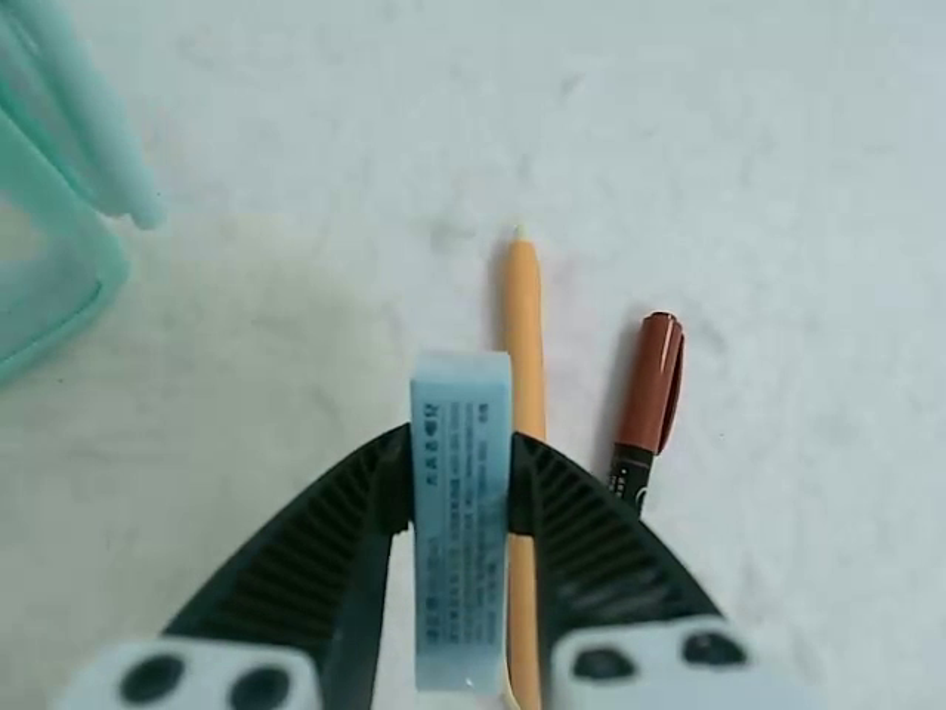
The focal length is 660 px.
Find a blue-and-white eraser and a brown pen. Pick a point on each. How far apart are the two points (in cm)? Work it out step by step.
Blue-and-white eraser: pixel (461, 516), depth ≈ 12.3 cm
Brown pen: pixel (651, 400), depth ≈ 20.7 cm
Gap in the image plane ≈ 5.8 cm
Depth gap = 20.7 - 12.3 = 8.4 cm
Distance = √(gap in the image plane² + depth gap²) = √(5.8² + 8.4²) = 10.2 cm
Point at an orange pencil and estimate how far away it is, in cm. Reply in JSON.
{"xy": [522, 326], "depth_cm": 20.6}
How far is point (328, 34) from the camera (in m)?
0.232
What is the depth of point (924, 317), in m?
0.243
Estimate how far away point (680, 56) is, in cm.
25.5
